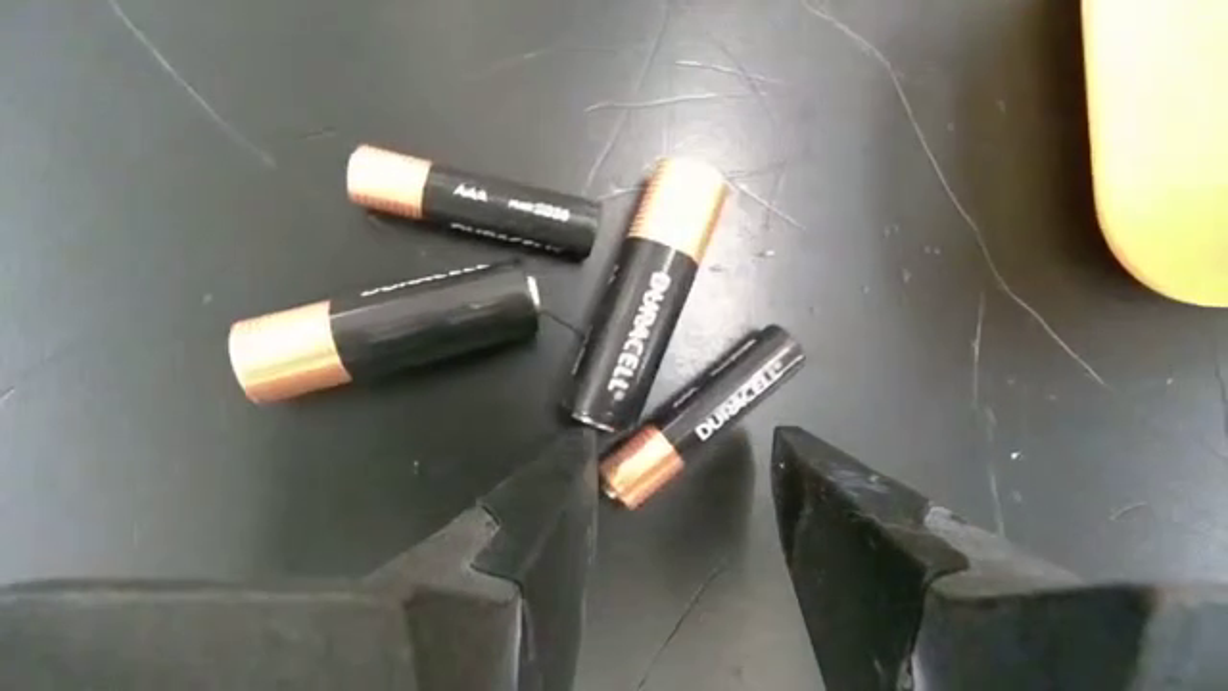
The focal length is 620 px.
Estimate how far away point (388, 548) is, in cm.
11.6
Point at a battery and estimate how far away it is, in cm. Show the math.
Pixel: (327, 344)
Endpoints: (234, 368), (536, 293)
Apparent size = sqrt((536 - 234)^2 + (368 - 293)^2) = 311 px
True size ≈ 5.0 cm
Depth = focal length * true size / apparent size = 620 * 5.0 / 311 = 10.0 cm
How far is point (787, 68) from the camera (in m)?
0.123
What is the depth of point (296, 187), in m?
0.113
